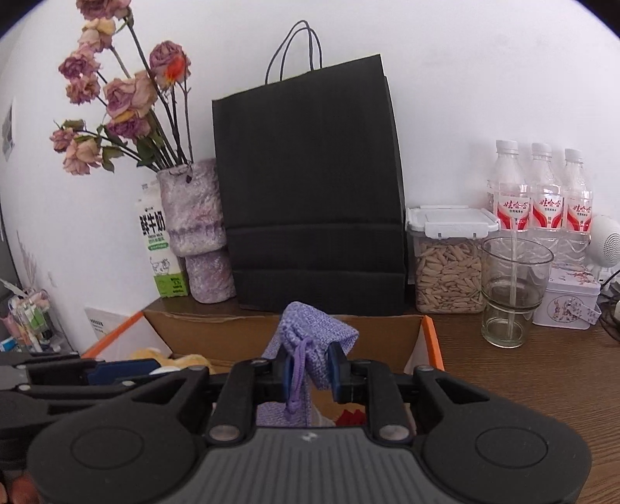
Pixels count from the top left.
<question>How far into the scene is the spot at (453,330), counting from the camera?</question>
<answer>About 0.31 metres</answer>
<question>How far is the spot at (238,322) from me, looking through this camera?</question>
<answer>About 0.28 metres</answer>
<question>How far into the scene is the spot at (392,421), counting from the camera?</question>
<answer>About 0.06 metres</answer>
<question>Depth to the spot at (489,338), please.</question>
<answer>About 0.28 metres</answer>
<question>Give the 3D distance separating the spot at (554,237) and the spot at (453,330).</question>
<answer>About 0.21 metres</answer>
